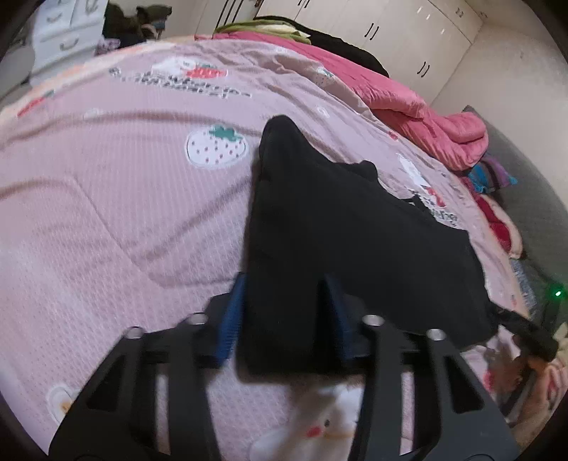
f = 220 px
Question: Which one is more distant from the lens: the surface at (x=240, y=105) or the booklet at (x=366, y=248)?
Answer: No booklet visible

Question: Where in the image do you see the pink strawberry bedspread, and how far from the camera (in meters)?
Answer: (x=107, y=213), 0.111 m

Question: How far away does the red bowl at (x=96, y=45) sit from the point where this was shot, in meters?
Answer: Red bowl not visible

